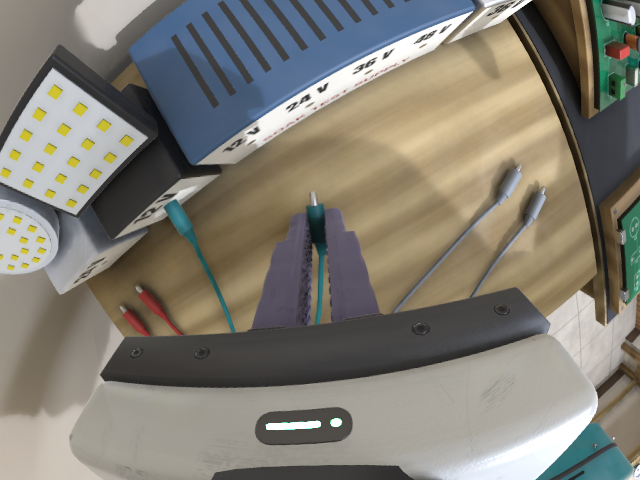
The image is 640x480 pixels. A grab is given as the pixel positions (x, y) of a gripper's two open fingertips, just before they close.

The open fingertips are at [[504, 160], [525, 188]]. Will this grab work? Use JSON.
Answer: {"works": false, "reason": "off_balance"}

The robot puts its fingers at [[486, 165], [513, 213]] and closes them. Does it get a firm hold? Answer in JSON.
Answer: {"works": true}

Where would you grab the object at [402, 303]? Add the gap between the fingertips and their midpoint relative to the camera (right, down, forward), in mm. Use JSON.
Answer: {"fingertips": [[485, 183], [506, 211]], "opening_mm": 37, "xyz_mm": [162, -39, 237]}

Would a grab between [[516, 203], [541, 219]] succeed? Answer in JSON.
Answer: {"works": true}

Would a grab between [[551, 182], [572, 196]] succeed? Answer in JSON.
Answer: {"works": false, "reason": "misses"}

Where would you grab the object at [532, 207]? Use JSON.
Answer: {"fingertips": [[501, 232], [517, 247]]}

